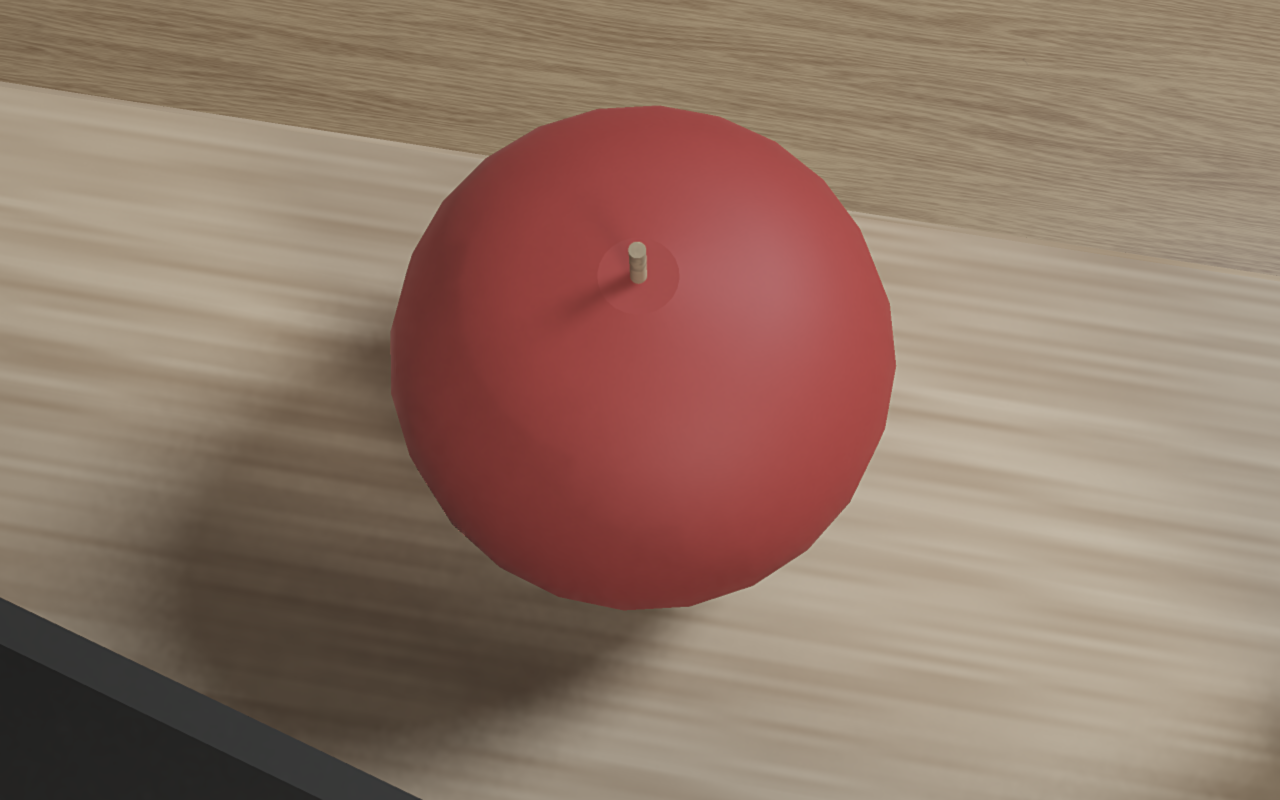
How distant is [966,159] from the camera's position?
3.412ft

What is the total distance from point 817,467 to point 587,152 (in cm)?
6.0

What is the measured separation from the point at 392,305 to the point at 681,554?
0.330 ft

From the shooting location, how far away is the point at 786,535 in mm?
269

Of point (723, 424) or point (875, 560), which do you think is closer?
point (723, 424)

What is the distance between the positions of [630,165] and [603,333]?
2.8 centimetres

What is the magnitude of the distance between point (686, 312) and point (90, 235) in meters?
0.147

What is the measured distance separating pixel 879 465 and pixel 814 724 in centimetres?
5.0

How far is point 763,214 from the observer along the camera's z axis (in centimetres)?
26.0

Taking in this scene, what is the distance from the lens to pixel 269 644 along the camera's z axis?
316mm

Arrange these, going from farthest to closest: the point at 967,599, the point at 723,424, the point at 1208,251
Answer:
the point at 1208,251
the point at 967,599
the point at 723,424

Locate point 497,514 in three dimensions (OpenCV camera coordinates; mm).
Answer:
(-22, 18, 264)

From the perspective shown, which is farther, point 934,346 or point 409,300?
point 934,346

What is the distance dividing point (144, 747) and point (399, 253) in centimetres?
10.5

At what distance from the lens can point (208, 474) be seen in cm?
32.5

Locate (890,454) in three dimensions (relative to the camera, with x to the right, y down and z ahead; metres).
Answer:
(0.047, 0.010, 0.324)

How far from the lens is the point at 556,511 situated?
25.8cm

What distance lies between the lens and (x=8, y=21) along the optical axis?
107.8 cm

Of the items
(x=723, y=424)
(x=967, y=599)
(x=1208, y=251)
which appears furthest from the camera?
(x=1208, y=251)

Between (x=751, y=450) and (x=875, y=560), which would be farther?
(x=875, y=560)

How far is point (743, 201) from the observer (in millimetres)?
260

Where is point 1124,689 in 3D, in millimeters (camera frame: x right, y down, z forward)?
(88, 53, 311)

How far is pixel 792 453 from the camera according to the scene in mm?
258
